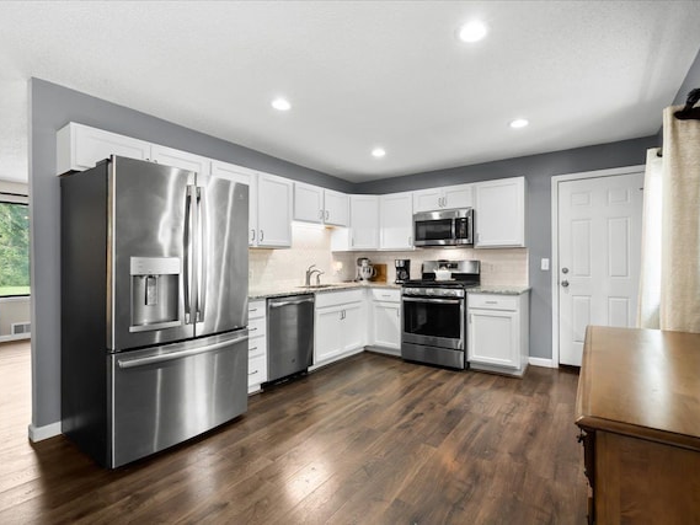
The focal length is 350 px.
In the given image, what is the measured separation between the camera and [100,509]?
1819 mm

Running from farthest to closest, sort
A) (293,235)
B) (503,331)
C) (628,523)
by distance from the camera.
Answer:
(293,235)
(503,331)
(628,523)

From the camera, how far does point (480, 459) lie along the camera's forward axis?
7.07 feet

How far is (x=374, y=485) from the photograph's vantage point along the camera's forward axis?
1939mm

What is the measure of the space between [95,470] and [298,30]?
2799 mm

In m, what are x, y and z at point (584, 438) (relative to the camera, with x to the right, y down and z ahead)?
(0.75, 0.56, 1.09)

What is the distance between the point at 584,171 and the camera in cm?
379

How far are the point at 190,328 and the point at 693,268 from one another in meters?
2.98

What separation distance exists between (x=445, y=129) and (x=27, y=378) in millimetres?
5112

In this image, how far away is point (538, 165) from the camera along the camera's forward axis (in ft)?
13.4

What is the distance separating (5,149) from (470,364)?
6.02 metres

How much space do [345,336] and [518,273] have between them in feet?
7.36

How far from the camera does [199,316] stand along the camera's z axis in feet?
8.27

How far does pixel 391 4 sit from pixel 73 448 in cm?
331

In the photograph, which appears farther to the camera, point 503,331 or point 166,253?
point 503,331

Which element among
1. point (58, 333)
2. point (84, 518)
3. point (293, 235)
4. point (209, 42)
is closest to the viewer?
point (84, 518)

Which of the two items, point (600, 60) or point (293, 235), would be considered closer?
point (600, 60)

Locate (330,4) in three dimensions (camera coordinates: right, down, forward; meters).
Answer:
(-0.09, -1.27, 1.75)

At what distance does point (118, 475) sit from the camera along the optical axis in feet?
6.96

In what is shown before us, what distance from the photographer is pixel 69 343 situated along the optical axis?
99.5 inches

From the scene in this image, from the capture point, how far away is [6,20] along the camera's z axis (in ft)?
6.45

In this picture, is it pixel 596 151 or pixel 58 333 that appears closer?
pixel 58 333

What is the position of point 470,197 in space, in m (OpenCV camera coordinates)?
(1.48, -0.80, 4.26)
